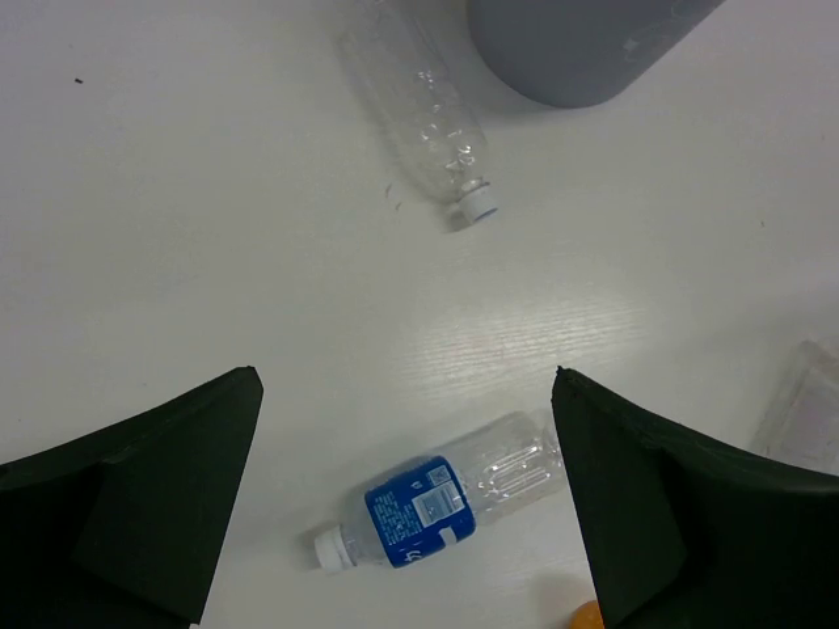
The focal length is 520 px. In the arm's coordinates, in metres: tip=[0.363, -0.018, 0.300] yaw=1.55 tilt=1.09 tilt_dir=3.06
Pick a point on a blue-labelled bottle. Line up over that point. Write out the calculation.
Blue-labelled bottle: pixel (500, 468)
Going straight down, the gripper lands at: (370, 412)
Gap right in the image ≈ 0.106 m
Gap up in the image ≈ -0.046 m
Image right, in the arm's axes = (cos(yaw), sin(yaw)) = (cos(1.55), sin(1.55)) = (0.021, 1.000)
Image up, in the arm's axes = (-sin(yaw), cos(yaw)) = (-1.000, 0.021)
Move = gap right × image right + gap up × image up = 0.106 × (0.021, 1.000) + (-0.046) × (-1.000, 0.021) = (0.048, 0.105) m
Target = tip + move = (0.363, -0.018) + (0.048, 0.105) = (0.411, 0.087) m
Length of the move = √(0.048² + 0.105²) = 0.115 m
Lined up before moving (within 0.02 m)? 0.115 ≥ 0.02, so no
